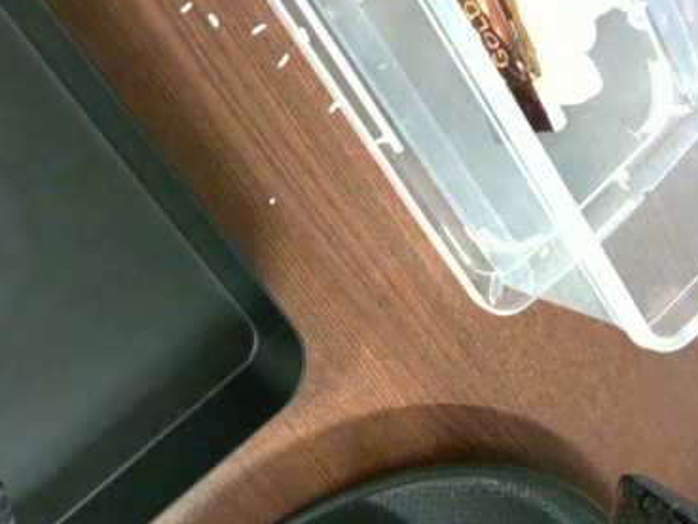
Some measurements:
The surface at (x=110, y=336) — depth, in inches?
10.2
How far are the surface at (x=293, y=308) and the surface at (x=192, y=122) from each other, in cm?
9.6
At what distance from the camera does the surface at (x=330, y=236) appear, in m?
0.296
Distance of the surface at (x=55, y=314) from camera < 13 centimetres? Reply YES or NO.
NO.
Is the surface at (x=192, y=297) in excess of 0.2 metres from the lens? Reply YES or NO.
YES.
